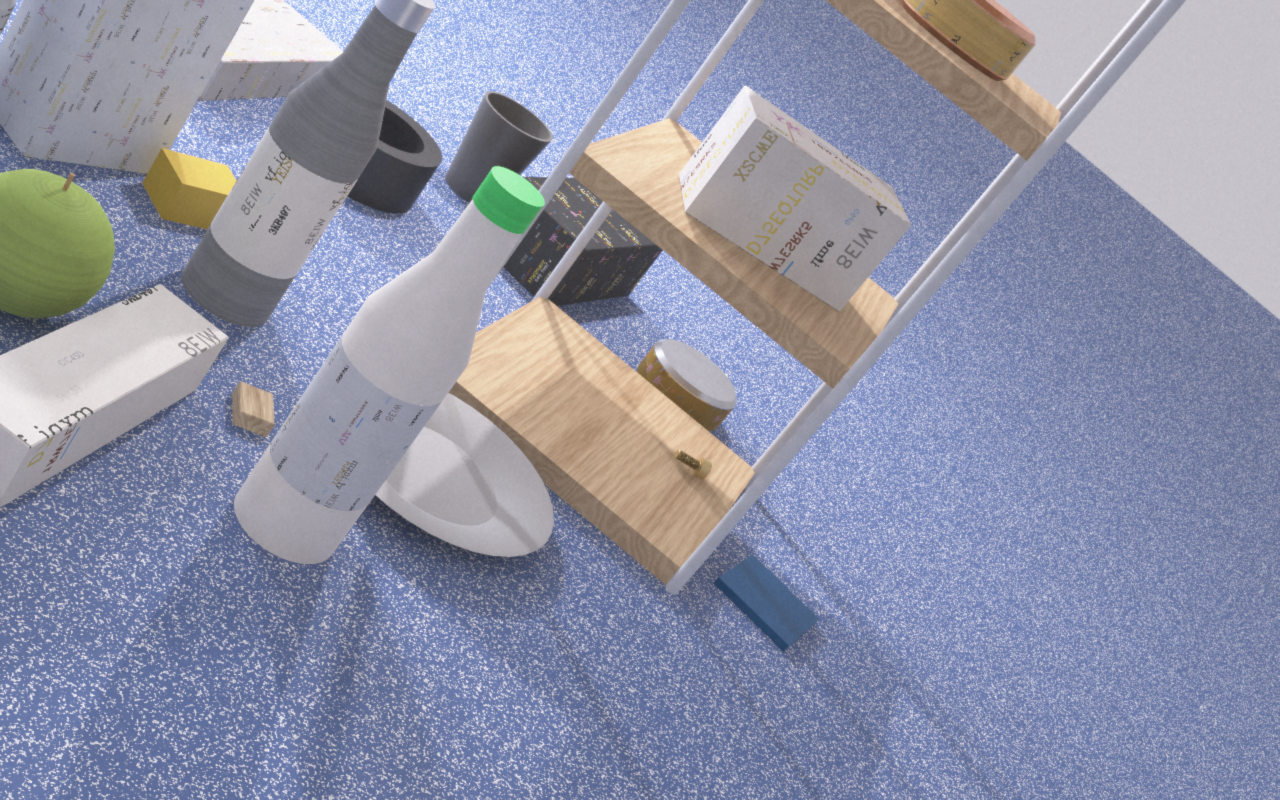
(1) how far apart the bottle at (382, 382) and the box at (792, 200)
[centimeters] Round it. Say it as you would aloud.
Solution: thirty-five centimetres
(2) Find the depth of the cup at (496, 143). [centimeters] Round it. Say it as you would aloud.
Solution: one hundred twenty-eight centimetres
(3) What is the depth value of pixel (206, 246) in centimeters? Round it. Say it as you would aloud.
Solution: ninety centimetres
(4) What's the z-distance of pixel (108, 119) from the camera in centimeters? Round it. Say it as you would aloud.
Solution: ninety-four centimetres
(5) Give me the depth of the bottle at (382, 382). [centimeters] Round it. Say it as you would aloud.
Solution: seventy-two centimetres
